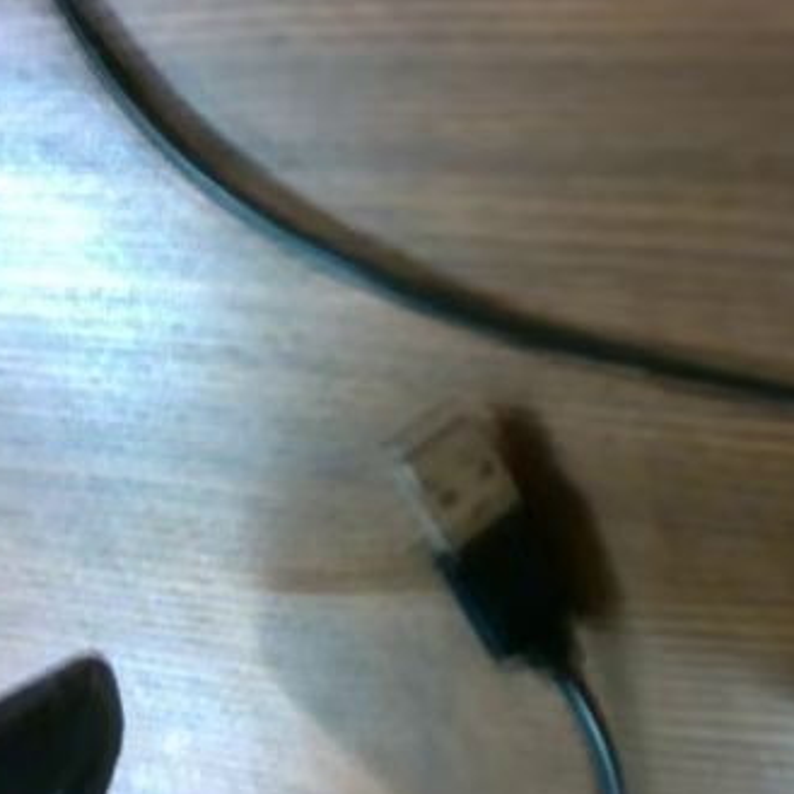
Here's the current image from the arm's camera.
What is the distance that the fingertips are from the plug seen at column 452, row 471?
Answer:
0.028 m
